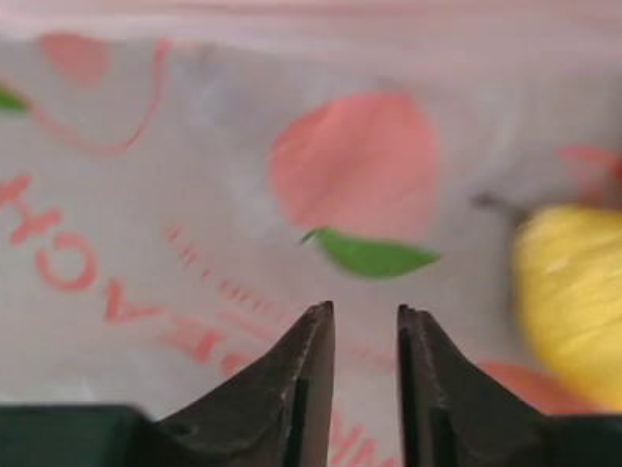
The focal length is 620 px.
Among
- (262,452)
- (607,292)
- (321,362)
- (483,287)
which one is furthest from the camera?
(483,287)

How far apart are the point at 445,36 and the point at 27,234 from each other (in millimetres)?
168

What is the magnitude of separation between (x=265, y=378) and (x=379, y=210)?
0.494ft

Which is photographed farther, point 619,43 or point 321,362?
point 619,43

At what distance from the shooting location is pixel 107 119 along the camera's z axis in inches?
8.66

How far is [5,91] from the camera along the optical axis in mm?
214

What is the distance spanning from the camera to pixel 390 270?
24.6 cm

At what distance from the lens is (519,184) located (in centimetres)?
24.8

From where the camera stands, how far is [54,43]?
0.700 feet

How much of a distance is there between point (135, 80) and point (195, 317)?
0.287ft

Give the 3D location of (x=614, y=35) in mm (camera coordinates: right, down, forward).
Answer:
(126, -82, 243)

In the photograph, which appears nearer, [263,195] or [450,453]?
[450,453]

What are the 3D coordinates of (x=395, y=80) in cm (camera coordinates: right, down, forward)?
(3.2, -5.8, 23.3)

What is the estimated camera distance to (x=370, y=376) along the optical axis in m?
0.25

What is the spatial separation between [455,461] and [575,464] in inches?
1.34

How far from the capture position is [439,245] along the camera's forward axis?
0.25 m

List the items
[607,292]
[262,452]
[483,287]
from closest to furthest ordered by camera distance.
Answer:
[262,452], [607,292], [483,287]

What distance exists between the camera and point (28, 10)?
0.21m

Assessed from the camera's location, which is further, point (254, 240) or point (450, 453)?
point (254, 240)

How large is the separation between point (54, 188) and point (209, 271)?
2.35 inches

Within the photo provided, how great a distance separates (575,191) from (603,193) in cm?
1.4

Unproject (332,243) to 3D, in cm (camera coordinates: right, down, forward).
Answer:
(0.9, 0.4, 24.0)

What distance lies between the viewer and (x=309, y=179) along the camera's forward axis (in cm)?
23.5
